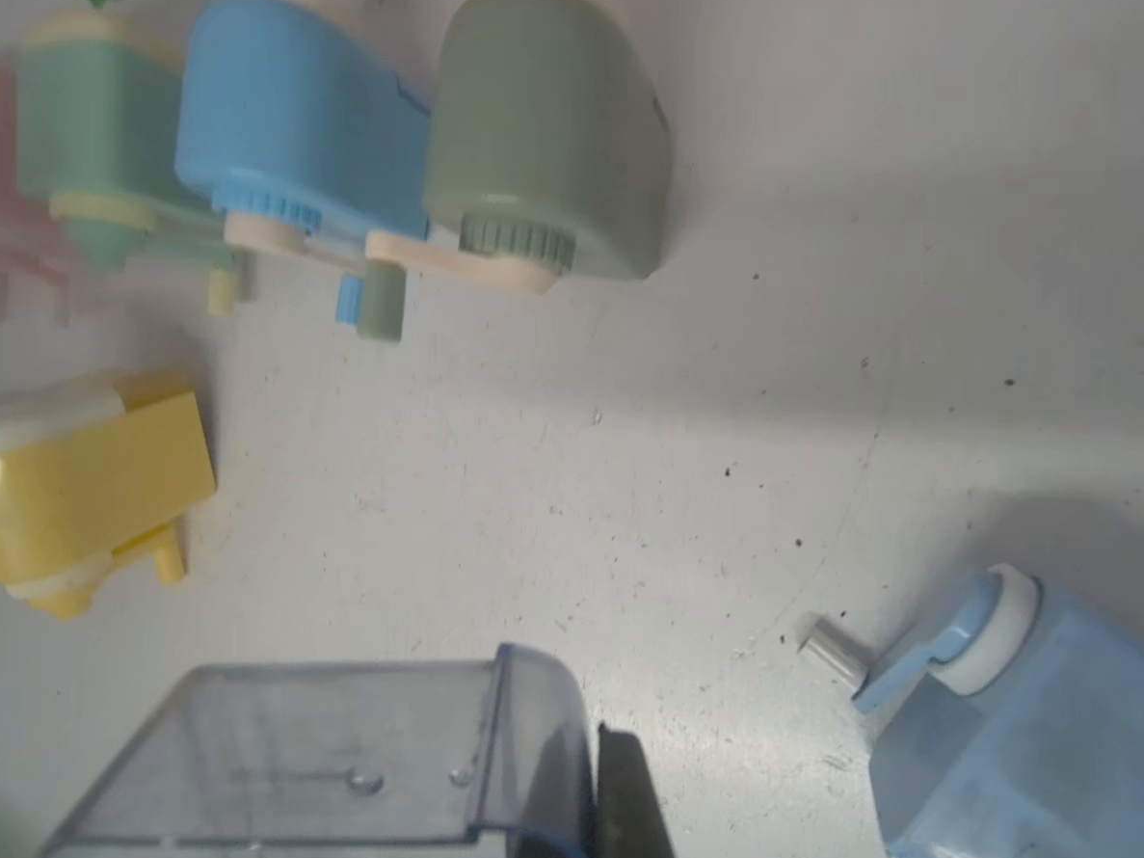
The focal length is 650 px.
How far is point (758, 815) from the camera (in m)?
0.22
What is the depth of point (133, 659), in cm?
32.0
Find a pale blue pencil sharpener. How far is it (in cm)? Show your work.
Location: (302, 127)
Endpoints: (245, 248), (378, 59)
Span in pixels = sqrt((378 - 245)^2 + (248 - 59)^2) = 231 px
True span ≈ 7.8 cm
Distance = focal length * true span / span in pixels = 650 * 7.8 / 231 = 21.9 cm
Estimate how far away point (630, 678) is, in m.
0.23
